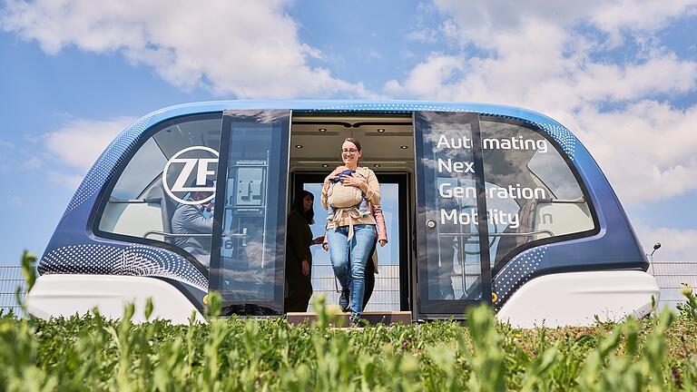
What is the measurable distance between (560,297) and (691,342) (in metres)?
2.19

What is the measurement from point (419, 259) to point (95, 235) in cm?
306

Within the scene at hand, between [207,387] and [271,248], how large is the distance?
4138 mm

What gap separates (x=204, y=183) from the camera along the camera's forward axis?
217 inches

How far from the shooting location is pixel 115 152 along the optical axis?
571 cm

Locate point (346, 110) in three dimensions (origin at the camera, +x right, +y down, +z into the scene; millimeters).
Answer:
(-23, -881, 5875)

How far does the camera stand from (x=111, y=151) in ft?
18.9

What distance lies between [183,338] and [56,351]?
2.38 ft

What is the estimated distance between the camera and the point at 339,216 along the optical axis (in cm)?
538

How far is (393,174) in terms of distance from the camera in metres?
8.97

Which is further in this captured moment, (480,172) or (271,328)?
(480,172)

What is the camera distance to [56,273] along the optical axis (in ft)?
17.2

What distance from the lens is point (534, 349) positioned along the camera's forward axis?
97.7 inches

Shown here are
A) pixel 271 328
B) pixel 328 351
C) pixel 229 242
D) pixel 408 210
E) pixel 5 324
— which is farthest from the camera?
pixel 408 210

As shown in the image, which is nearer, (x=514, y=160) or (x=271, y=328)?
(x=271, y=328)

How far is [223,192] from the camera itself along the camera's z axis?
17.9 ft

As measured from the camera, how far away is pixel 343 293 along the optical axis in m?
5.50

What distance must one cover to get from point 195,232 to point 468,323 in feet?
15.2

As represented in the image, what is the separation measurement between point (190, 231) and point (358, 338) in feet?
10.4

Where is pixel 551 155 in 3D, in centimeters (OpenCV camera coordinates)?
(202, -40, 569)

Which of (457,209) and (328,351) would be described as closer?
(328,351)

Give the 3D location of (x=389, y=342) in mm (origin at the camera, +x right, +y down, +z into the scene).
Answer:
(188, 667, 2604)

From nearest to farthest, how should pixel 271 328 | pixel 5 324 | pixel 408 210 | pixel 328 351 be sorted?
pixel 5 324, pixel 328 351, pixel 271 328, pixel 408 210
